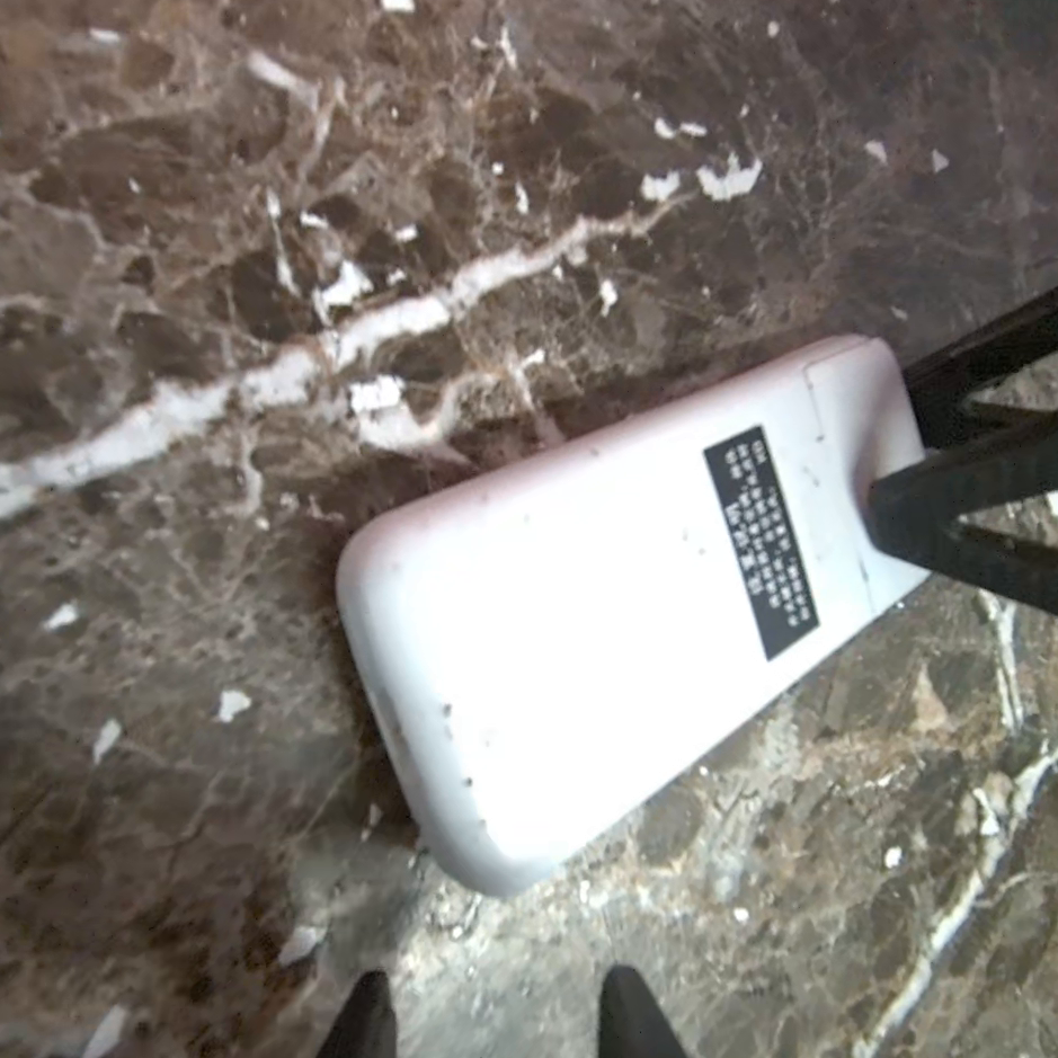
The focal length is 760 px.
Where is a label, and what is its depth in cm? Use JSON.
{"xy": [757, 521], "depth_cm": 13.5}
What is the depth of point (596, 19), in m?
0.15
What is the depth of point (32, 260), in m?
0.10
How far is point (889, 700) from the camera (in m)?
0.18
